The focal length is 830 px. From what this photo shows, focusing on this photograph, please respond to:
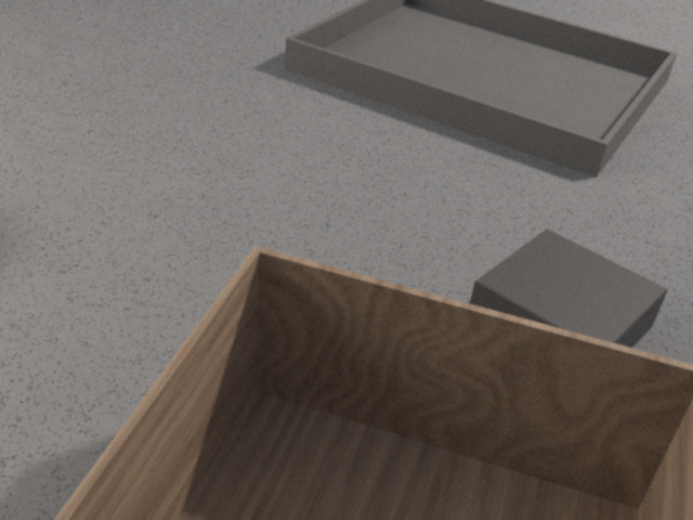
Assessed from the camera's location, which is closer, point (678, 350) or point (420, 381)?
point (420, 381)

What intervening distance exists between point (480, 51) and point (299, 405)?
0.499 meters

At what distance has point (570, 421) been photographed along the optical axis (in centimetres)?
35.8

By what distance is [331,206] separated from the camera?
556 mm

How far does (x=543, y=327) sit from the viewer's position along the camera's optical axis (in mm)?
337

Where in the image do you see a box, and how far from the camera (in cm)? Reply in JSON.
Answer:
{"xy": [571, 290], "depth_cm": 45.7}

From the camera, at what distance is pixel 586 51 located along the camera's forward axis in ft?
2.655

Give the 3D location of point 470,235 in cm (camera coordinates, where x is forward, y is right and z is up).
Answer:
(54.4, 8.1, 1.6)

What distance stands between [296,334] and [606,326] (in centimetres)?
16.9

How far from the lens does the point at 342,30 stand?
30.82 inches

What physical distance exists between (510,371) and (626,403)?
0.049 metres

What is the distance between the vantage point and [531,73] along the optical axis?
0.764 meters

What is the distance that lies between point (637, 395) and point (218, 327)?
0.567 feet

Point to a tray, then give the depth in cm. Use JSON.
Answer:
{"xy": [491, 70], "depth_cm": 75.9}

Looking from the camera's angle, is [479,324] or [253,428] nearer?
[479,324]

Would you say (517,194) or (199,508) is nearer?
(199,508)

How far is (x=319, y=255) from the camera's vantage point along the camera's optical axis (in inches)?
20.11

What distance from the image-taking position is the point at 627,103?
2.396 ft

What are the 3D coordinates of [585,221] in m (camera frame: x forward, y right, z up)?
(0.572, 0.165, 0.026)
